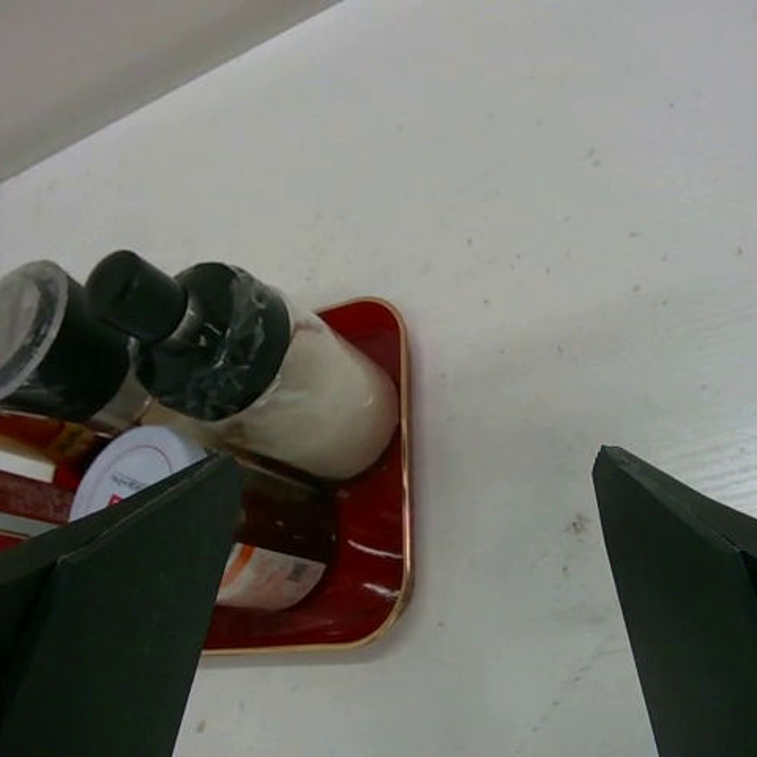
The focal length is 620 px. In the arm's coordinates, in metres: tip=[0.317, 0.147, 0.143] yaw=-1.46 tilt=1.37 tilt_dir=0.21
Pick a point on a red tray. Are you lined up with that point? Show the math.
Red tray: at (361, 595)
Where the gripper would land if lowered vertically: (558, 558)
Offset right in the image ≈ -0.087 m
Offset up in the image ≈ -0.008 m
Image right, in the arm's axes = (cos(yaw), sin(yaw)) = (cos(-1.46), sin(-1.46)) = (0.111, -0.994)
Image up, in the arm's axes = (-sin(yaw), cos(yaw)) = (0.994, 0.111)
Move = offset right × image right + offset up × image up = -0.087 × (0.111, -0.994) + (-0.008) × (0.994, 0.111) = (-0.018, 0.086) m
New position = tip + move = (0.317, 0.147) + (-0.018, 0.086) = (0.299, 0.233) m
Distance to move = √((-0.018)² + 0.086²) = 0.088 m
Lined up (within 0.02 m)? 0.088 ≥ 0.02, so no
